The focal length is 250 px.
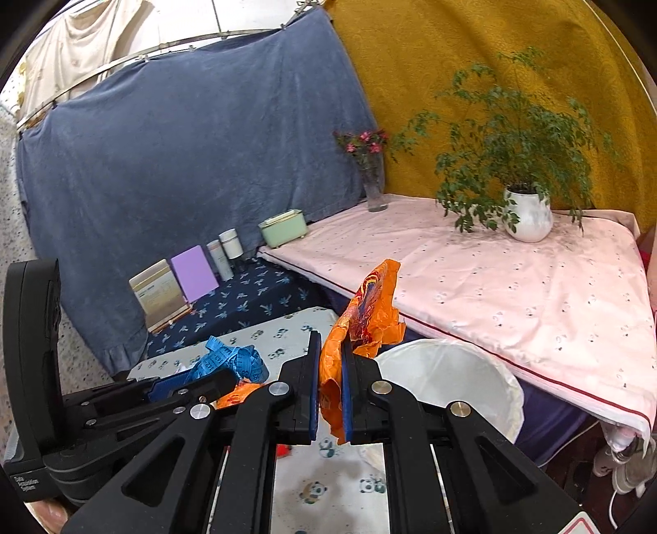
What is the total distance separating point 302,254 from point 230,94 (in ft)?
2.73

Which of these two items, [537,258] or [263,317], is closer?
[537,258]

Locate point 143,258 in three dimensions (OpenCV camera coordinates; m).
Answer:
(-0.821, -0.081, 0.901)

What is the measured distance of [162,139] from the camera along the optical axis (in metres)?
0.79

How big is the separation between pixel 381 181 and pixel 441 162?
667 millimetres

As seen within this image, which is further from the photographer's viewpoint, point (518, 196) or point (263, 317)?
point (263, 317)

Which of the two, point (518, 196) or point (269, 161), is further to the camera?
point (269, 161)

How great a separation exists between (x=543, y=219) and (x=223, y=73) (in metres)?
1.35

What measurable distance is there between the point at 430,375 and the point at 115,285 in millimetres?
1196

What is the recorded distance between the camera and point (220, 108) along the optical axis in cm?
87.7

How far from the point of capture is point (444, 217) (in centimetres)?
84.6

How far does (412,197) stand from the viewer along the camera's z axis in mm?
1186

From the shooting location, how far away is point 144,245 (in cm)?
88.9

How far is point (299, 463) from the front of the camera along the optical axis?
0.28m

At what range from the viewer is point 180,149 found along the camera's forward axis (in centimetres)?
84.8

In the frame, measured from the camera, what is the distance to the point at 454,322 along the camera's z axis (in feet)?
1.28

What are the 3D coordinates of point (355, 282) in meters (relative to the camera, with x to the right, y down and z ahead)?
(0.059, 0.015, 0.607)

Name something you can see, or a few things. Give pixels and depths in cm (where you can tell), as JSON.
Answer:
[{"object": "potted plant", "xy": [528, 214], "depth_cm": 48.2}, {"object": "pink-covered bench", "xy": [513, 279], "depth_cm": 43.3}, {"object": "white-lined trash bin", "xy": [452, 382], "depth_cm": 40.9}, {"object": "tape", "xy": [230, 362], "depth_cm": 16.1}, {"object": "orange wrapper", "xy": [366, 312]}]
